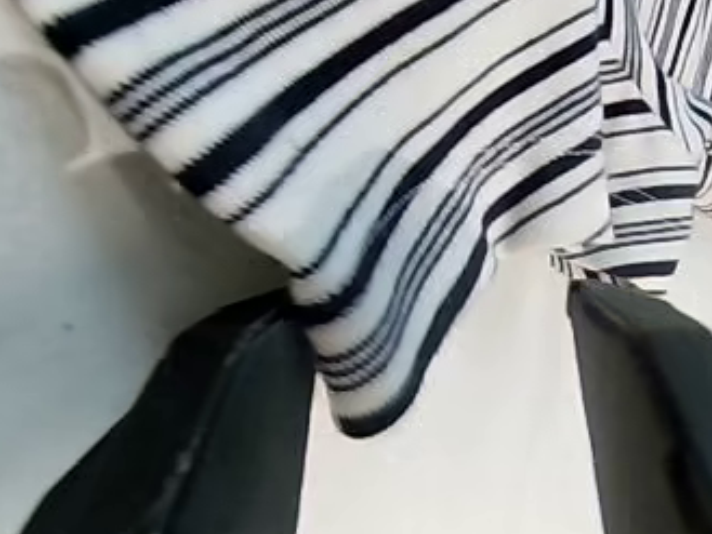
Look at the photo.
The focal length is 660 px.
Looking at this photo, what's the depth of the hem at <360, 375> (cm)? 9.1 centimeters.
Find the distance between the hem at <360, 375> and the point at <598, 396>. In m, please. 0.032 meters.
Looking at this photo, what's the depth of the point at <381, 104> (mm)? 86 millimeters.
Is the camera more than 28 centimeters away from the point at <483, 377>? Nope.
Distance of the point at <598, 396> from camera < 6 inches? Yep.
